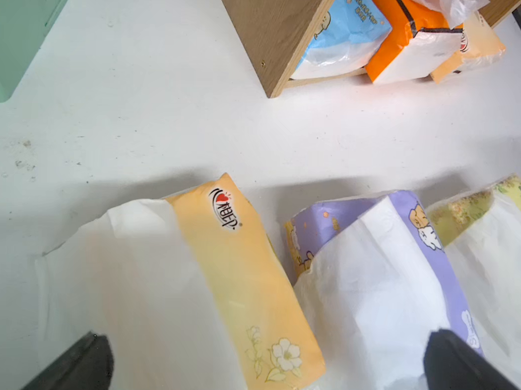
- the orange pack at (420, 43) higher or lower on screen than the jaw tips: higher
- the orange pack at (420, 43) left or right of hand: right
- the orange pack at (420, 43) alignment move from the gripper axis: right: 5.6 inches, then up: 1.4 inches
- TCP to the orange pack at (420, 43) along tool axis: 10.5 inches
